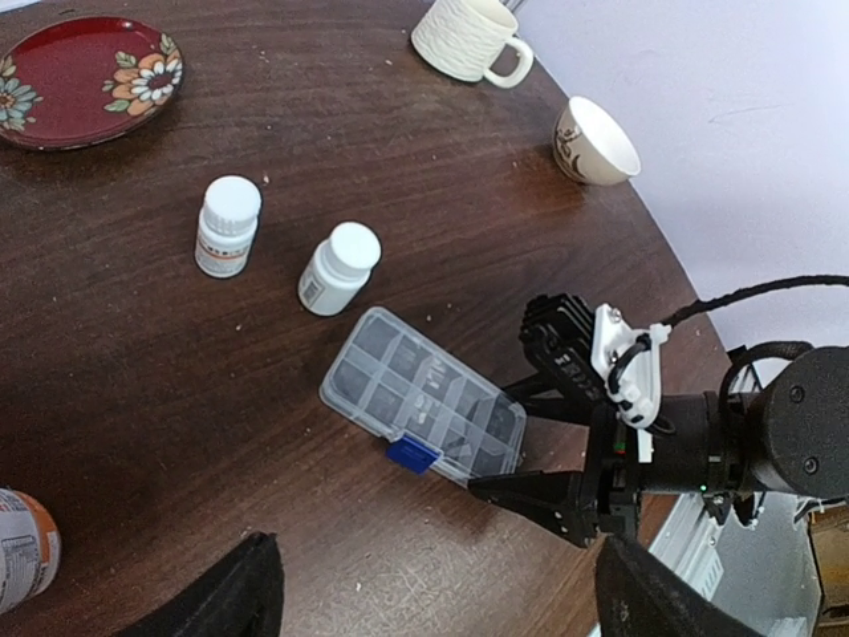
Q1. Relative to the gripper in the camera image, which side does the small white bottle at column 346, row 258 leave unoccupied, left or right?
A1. right

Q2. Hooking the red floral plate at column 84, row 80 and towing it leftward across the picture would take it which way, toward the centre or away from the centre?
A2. away from the centre

